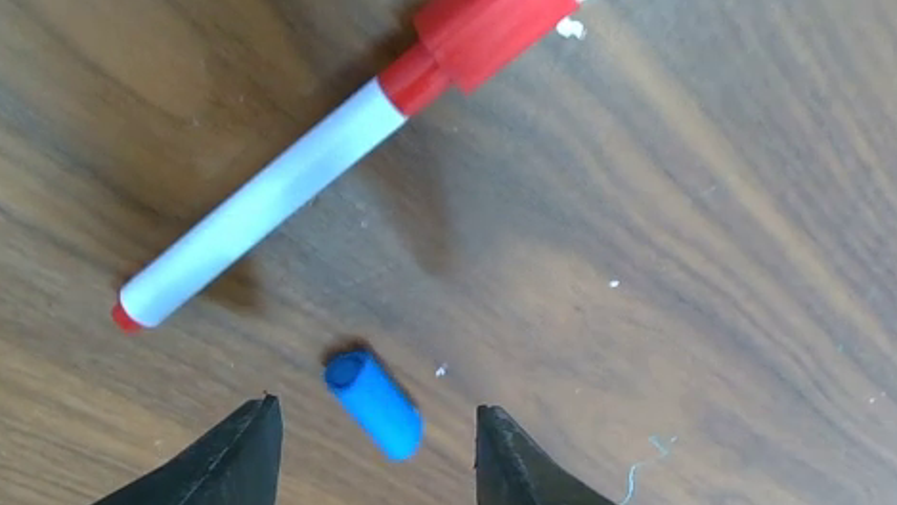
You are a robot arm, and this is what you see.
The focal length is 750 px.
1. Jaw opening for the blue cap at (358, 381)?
12mm
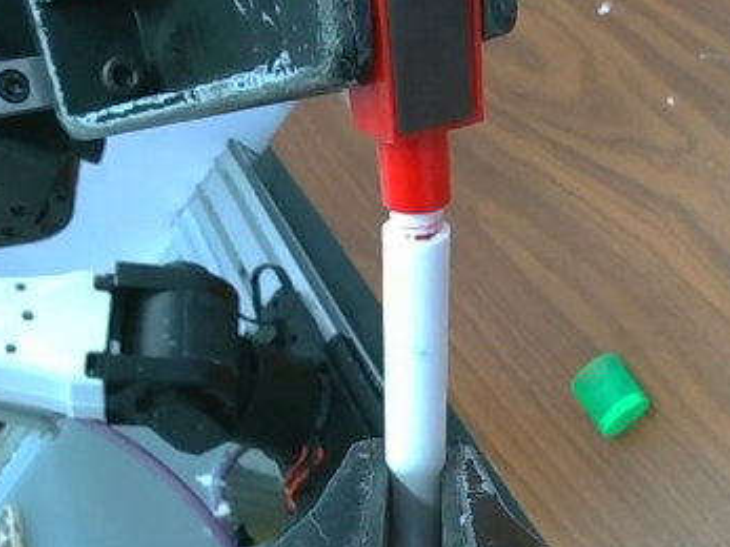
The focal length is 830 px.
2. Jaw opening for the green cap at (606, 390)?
26mm
